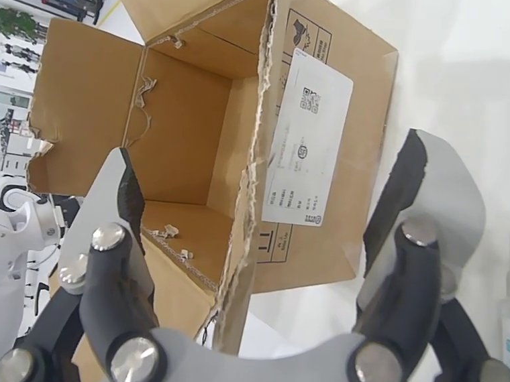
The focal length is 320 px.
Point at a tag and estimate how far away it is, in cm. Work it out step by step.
Position in the image: (311, 122)
Edge pixels: (288, 223), (324, 64)
Size in pixels = sqrt((324 - 288)**2 + (223 - 64)**2) = 163 px
True size ~ 12.6 cm
Distance = focal length * true size / size in pixels = 320 * 12.6 / 163 = 24.7 cm
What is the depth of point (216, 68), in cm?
48.3
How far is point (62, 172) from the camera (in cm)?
41.3
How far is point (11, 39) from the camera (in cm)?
540.0
